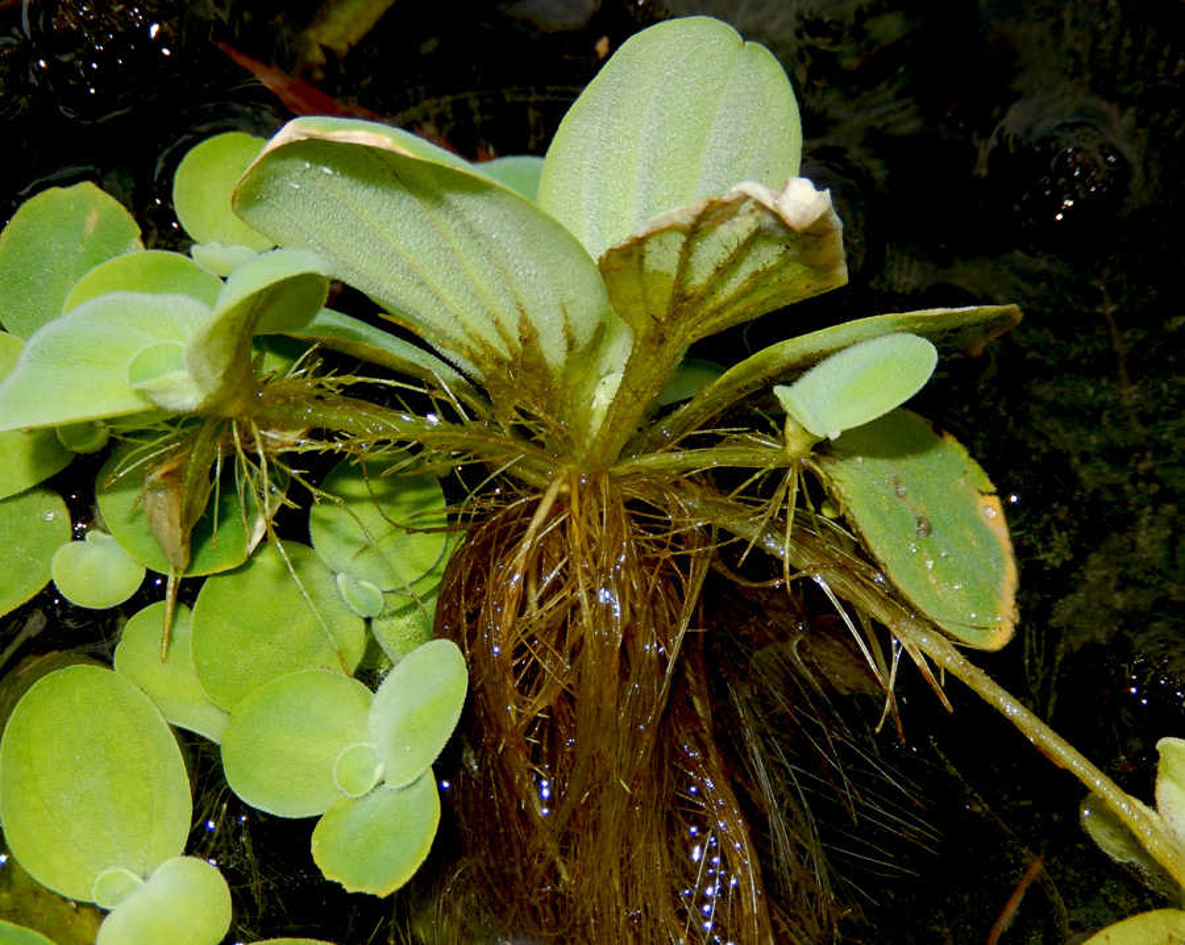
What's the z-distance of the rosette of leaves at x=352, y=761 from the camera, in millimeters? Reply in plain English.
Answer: The distance between the lens and the rosette of leaves at x=352, y=761 is 169 mm.
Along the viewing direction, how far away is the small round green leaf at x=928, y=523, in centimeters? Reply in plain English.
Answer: Seen from the camera, the small round green leaf at x=928, y=523 lies at a depth of 17.6 cm.
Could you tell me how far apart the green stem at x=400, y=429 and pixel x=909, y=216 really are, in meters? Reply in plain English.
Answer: distance from the green stem at x=400, y=429 to pixel x=909, y=216 is roughly 0.089 m
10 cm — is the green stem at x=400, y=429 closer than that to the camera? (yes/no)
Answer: No
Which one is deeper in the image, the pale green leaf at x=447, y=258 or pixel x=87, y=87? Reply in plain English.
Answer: When pixel x=87, y=87 and the pale green leaf at x=447, y=258 are compared by camera distance, the farther is pixel x=87, y=87.
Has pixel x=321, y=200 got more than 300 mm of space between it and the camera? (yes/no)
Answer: No
